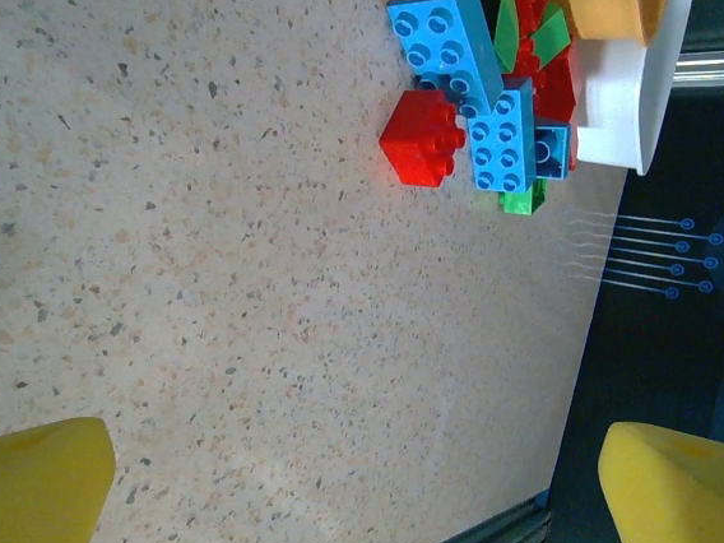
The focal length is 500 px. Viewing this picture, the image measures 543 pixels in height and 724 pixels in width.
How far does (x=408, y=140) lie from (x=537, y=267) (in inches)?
11.29

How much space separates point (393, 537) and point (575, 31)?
34.6cm

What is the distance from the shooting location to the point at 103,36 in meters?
0.12

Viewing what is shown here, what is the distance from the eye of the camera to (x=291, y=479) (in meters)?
0.21

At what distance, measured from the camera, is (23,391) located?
117 millimetres

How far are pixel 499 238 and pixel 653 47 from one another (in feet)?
1.03

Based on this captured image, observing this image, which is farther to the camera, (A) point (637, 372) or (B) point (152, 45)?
(A) point (637, 372)

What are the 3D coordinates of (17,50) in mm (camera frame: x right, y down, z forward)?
(-74, -48, 103)

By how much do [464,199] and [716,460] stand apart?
0.24 metres

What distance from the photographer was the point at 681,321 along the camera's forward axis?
735mm

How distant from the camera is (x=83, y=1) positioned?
11.2 cm

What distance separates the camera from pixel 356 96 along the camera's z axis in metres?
0.20

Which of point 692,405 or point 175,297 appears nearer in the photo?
point 175,297

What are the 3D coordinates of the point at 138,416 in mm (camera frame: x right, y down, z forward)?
(-66, 43, 145)

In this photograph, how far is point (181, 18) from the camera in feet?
0.43

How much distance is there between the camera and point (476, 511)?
44.3 centimetres

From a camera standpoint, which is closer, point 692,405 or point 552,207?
point 552,207

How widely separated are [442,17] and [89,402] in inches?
7.17

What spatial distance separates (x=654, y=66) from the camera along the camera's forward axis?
0.49 metres

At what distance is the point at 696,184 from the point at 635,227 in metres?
0.10

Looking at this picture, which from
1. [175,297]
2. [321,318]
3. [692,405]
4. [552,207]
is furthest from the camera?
[692,405]

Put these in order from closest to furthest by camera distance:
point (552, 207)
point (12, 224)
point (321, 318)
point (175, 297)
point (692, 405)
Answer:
point (12, 224) → point (175, 297) → point (321, 318) → point (552, 207) → point (692, 405)

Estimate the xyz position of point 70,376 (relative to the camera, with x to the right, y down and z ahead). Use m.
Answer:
(-0.076, 0.027, 0.126)
